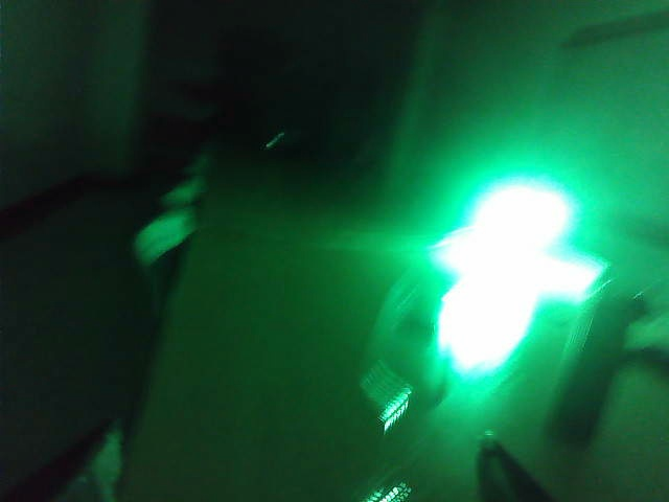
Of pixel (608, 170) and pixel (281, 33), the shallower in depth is pixel (608, 170).
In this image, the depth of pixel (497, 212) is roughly 6.1 ft.
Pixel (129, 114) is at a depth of 8.6 ft.
